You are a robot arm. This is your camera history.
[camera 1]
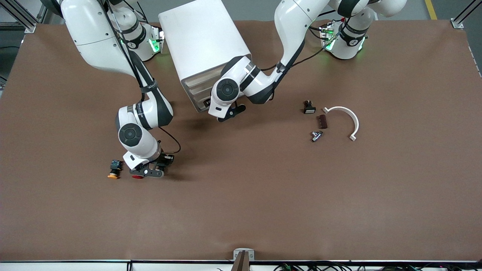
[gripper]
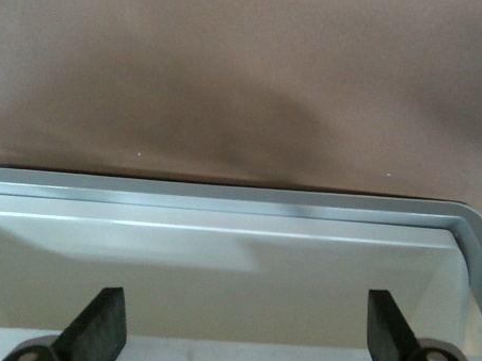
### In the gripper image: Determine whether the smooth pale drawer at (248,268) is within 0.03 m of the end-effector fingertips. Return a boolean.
False

